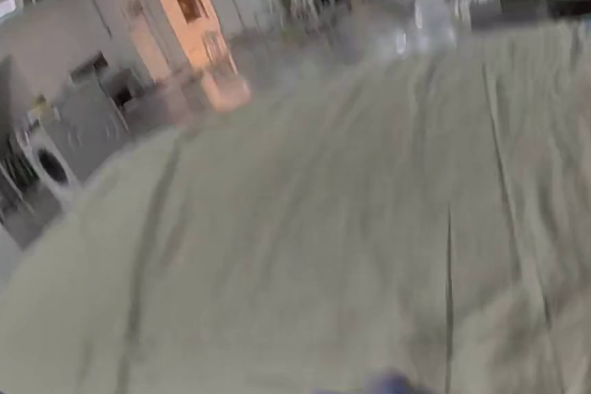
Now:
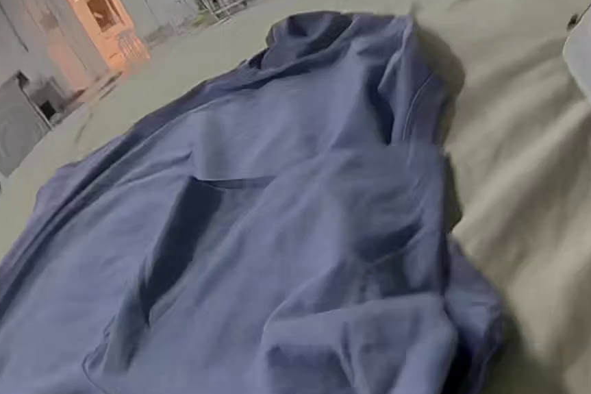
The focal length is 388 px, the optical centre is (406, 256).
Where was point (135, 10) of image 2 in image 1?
[222, 8]
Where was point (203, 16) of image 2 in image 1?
[291, 28]
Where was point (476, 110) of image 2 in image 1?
out of view
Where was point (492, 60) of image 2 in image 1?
out of view
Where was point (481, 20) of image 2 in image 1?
out of view
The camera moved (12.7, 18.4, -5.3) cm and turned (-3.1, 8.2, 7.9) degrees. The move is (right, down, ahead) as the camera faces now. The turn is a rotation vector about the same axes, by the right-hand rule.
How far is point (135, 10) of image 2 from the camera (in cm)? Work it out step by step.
Match in image 1: (222, 8)
Lens distortion: too large to triangulate
Estimated depth ~ 478.6 cm
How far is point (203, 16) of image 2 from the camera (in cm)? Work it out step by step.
Match in image 1: (291, 28)
Lens distortion: too large to triangulate
Estimated depth ~ 473.4 cm
